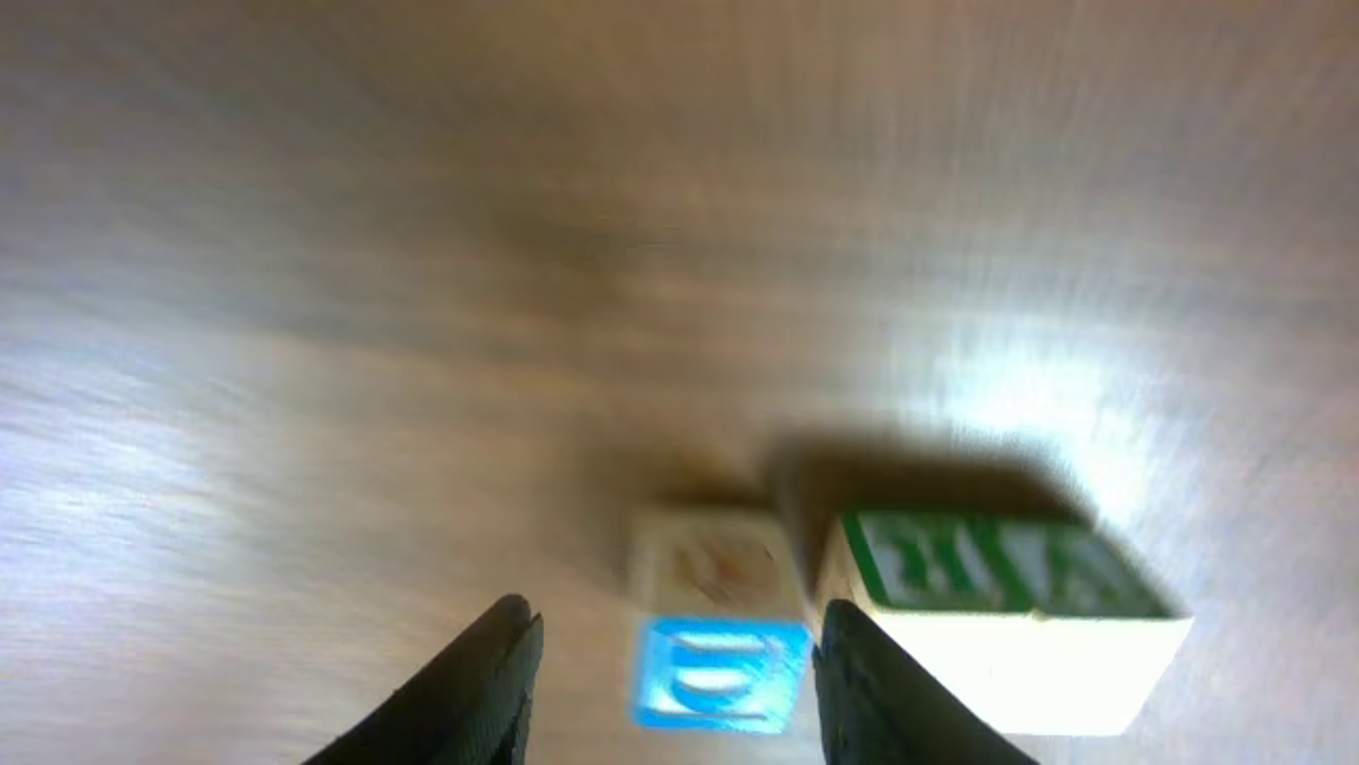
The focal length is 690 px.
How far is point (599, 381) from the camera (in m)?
0.12
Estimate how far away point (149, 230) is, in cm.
10.7
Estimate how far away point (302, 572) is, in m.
0.14
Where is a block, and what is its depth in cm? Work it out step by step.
Position in the image: (725, 636)
Endpoints: (641, 623), (802, 618)
Span in pixels = √((802 − 641)² + (623 − 618)²) = 161 px
Physical span ≈ 2.7 cm
Distance = focal length × physical span / span in pixels = 690 × 2.7 / 161 = 11.6 cm
